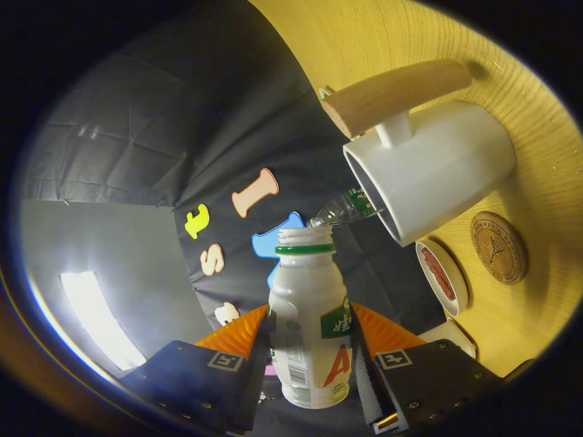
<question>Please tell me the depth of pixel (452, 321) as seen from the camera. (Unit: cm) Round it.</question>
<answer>28</answer>
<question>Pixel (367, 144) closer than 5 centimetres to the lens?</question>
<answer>no</answer>
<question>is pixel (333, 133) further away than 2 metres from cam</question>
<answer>no</answer>
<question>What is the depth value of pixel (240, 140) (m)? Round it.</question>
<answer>0.95</answer>
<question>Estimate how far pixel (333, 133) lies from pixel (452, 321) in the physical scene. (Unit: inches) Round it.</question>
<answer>35</answer>
